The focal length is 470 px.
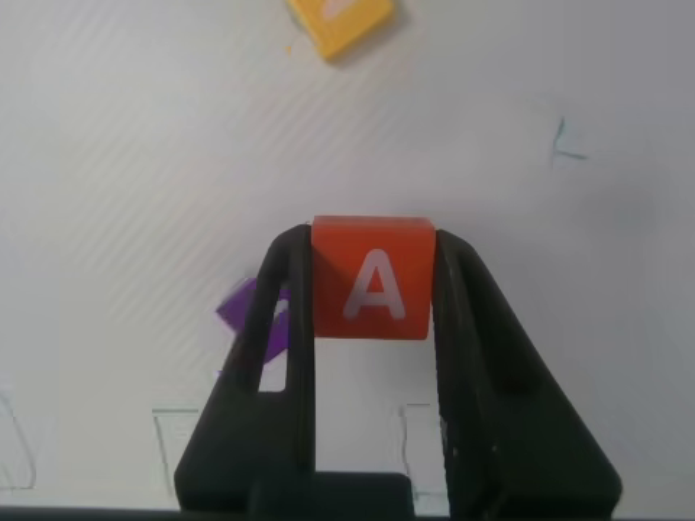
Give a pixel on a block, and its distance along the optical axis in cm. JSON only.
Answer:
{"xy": [374, 278], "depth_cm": 11.7}

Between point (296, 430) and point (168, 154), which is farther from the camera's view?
point (168, 154)

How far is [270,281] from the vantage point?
0.353 feet

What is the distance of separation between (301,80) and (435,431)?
0.522 ft

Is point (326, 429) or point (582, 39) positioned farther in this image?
point (326, 429)

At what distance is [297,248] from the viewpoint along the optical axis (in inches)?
4.44

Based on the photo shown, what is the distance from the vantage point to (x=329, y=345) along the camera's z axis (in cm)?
20.1

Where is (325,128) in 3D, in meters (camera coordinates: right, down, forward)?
(-0.009, -0.051, 0.181)

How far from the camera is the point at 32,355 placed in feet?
0.66

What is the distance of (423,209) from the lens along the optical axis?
0.19 metres

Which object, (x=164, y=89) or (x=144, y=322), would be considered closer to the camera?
(x=164, y=89)

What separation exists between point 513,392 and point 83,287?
180 mm

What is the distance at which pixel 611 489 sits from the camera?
6.4 centimetres

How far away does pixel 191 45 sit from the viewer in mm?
173

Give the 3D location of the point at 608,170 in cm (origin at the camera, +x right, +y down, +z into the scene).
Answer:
(10.2, -3.5, 18.6)

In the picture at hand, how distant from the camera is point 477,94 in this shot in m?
0.18

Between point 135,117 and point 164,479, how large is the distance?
161 mm

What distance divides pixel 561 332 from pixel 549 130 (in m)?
0.08
